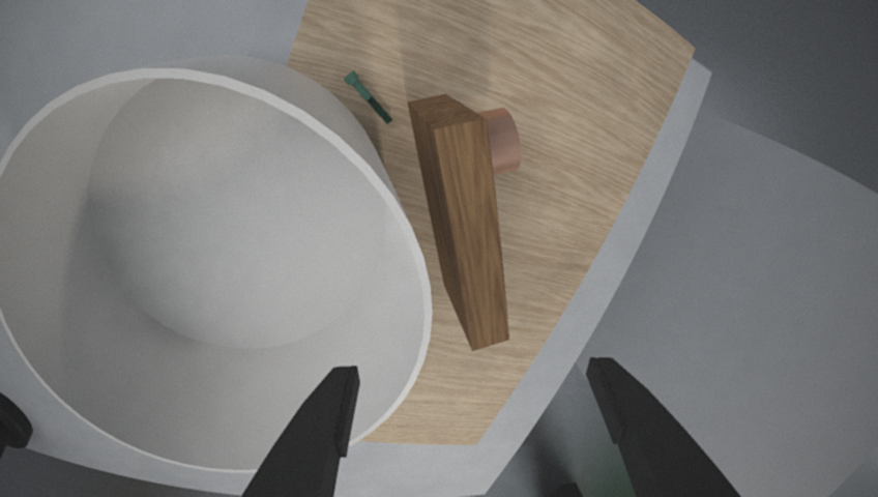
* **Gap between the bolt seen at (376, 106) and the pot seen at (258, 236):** 1 cm
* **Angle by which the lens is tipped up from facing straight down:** 33°
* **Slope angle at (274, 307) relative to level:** 0°
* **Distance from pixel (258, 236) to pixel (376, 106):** 11 cm
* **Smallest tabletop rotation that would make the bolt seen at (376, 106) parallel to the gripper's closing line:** 54°
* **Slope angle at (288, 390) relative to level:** 88°
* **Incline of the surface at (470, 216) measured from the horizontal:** 0°
